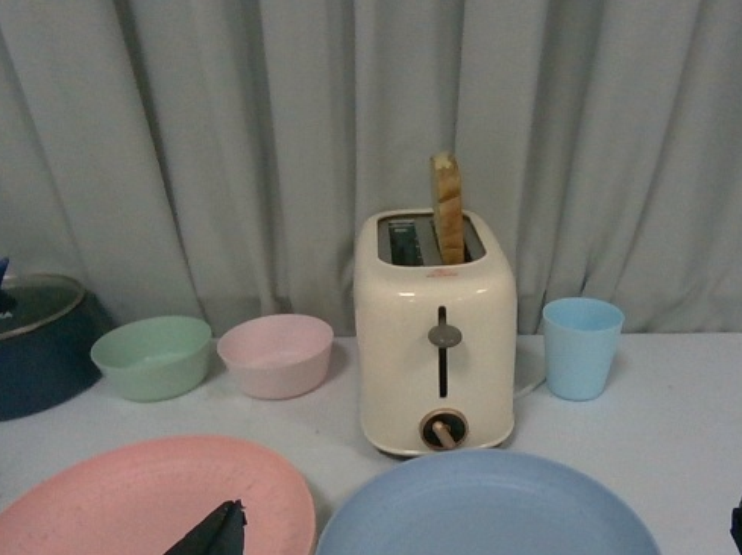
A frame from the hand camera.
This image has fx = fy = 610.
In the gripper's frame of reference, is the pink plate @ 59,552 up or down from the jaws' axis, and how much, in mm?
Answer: down: 257mm
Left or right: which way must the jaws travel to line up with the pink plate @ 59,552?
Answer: left
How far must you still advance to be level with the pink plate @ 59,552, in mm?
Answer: about 227mm
